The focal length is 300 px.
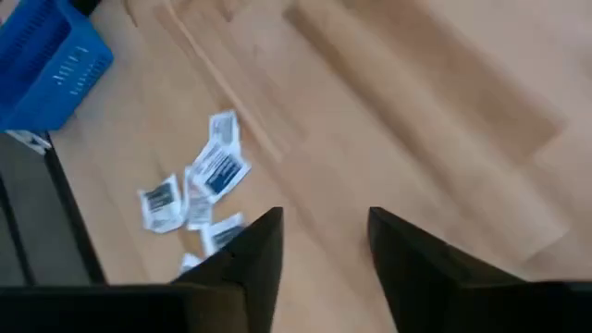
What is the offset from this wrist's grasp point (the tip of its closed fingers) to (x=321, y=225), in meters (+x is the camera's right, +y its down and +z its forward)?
(0.006, 0.029, 0.135)

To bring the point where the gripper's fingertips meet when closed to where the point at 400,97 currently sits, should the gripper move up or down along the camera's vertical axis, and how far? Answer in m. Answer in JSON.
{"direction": "up", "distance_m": 0.073}

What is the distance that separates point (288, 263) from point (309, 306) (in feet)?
0.123

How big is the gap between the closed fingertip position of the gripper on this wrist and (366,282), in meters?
0.141

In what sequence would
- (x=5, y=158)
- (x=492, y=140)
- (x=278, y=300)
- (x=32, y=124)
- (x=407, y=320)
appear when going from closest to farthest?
(x=407, y=320), (x=492, y=140), (x=278, y=300), (x=32, y=124), (x=5, y=158)

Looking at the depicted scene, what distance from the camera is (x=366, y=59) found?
25.0 centimetres

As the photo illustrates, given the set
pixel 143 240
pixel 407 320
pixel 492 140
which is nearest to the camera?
pixel 407 320

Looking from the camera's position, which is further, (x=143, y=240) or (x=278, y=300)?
(x=143, y=240)

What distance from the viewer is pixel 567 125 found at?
195 mm

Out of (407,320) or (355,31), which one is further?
(355,31)

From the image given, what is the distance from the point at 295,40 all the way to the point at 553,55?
19.6 centimetres

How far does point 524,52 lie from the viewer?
0.210 m

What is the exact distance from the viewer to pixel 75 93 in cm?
36.0

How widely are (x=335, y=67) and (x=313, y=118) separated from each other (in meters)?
0.049

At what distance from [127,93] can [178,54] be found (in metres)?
0.081

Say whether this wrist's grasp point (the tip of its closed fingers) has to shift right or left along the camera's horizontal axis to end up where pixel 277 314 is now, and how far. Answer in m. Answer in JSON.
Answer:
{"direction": "left", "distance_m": 0.030}

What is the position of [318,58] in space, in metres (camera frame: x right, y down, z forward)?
(0.016, -0.096, 0.266)

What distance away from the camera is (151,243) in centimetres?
30.4

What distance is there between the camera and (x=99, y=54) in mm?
345

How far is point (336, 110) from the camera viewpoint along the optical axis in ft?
0.832

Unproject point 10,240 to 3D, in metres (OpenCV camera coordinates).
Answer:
(-0.376, 0.095, 0.387)

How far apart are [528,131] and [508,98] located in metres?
0.027

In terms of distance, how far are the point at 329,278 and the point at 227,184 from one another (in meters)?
0.124

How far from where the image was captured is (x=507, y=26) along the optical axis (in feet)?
0.707

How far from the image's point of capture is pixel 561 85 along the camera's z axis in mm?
199

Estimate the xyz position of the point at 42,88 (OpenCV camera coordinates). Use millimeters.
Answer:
(-286, -86, 329)

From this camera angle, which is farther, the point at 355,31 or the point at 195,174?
the point at 195,174
